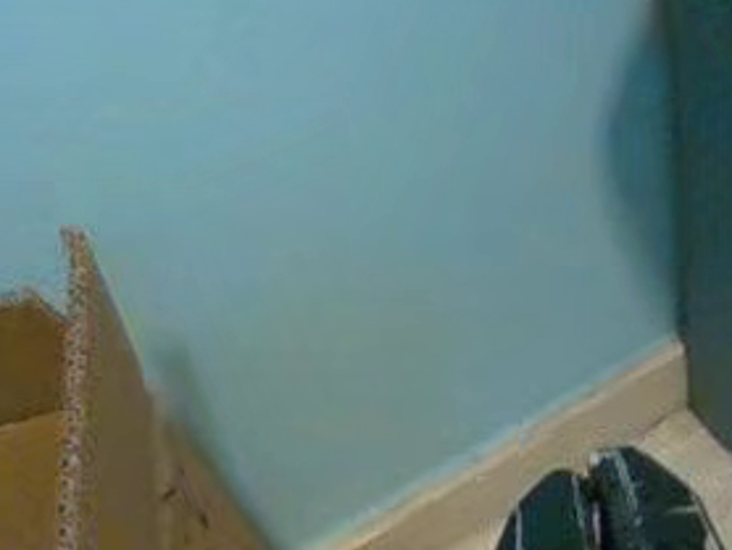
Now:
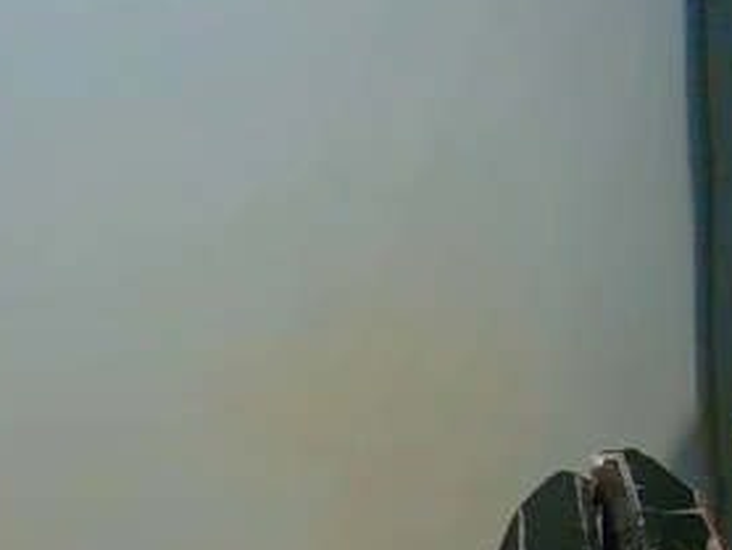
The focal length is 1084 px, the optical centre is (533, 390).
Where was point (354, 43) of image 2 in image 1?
out of view
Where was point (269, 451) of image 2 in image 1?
out of view
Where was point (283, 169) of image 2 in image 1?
out of view
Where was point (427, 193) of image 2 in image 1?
out of view
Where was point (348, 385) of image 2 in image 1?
out of view
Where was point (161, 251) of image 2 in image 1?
out of view
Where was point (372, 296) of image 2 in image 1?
out of view
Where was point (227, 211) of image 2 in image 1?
out of view
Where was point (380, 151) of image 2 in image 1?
out of view
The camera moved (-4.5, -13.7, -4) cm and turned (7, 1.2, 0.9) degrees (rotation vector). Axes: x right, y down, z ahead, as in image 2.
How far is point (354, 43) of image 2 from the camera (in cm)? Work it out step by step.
Same point in image 1: out of view, so can't triangulate
Depth by eye ≈ 36.2 cm
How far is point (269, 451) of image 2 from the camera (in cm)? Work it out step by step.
Same point in image 1: out of view, so can't triangulate
Depth by eye ≈ 45.0 cm
